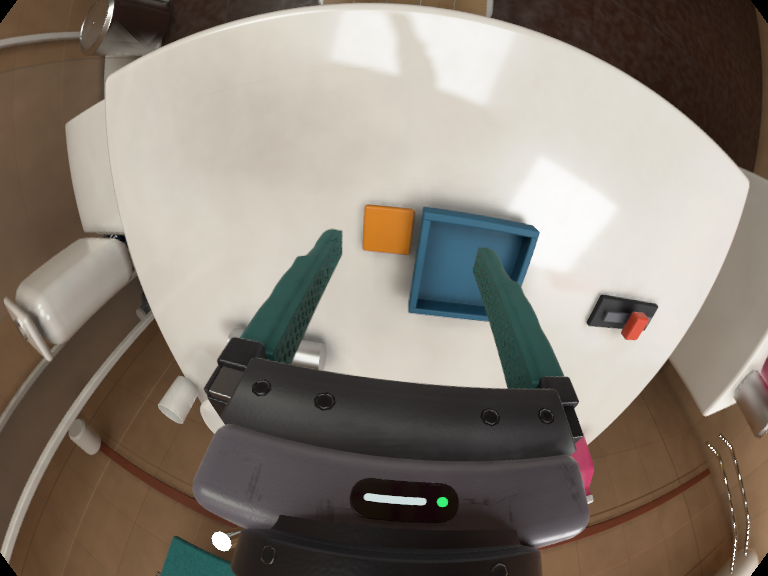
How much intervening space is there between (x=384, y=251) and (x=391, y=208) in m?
0.047

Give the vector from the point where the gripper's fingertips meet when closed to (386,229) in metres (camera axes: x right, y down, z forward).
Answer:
(-0.013, -0.036, 0.109)

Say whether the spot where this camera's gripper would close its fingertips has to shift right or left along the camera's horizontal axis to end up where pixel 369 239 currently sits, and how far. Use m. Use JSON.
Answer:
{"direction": "left", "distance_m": 0.030}

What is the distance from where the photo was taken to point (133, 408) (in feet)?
3.118

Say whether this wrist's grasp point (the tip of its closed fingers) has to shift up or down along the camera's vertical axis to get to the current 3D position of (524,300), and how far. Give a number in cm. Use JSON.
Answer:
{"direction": "down", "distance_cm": 2.8}

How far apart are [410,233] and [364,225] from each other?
0.047m

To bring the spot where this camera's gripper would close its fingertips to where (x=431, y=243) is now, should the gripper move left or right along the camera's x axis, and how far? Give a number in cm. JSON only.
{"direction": "right", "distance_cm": 3.2}

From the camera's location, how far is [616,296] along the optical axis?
29.6 cm

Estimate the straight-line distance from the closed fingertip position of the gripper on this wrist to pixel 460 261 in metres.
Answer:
0.135

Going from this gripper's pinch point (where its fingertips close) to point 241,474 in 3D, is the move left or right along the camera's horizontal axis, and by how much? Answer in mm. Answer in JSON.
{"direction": "left", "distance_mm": 41}

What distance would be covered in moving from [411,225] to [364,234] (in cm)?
4.8

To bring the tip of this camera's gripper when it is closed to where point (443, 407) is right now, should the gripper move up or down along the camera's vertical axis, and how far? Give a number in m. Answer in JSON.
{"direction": "down", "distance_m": 0.049}

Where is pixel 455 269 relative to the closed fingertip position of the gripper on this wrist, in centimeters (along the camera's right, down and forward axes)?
(6.0, 0.3, 12.4)

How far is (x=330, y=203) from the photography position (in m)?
0.273

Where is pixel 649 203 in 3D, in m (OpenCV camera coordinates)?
(0.323, -0.103, 0.222)

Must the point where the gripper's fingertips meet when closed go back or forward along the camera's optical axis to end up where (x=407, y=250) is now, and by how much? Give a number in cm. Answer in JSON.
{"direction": "forward", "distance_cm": 12.0}

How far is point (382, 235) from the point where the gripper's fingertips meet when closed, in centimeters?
11.9

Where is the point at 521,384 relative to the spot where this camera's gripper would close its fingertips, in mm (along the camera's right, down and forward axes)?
(31, 55, -83)

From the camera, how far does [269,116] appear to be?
22.5cm

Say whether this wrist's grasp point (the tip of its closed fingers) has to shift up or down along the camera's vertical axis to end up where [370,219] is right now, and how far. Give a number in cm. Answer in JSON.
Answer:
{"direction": "up", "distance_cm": 4.5}
